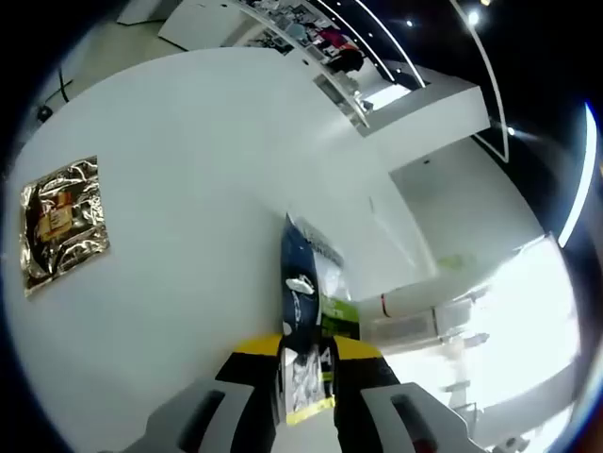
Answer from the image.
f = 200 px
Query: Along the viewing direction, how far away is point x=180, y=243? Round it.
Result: ~0.1 m.
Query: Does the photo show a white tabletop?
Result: Yes.
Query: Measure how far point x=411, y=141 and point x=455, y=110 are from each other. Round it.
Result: ~0.8 m.
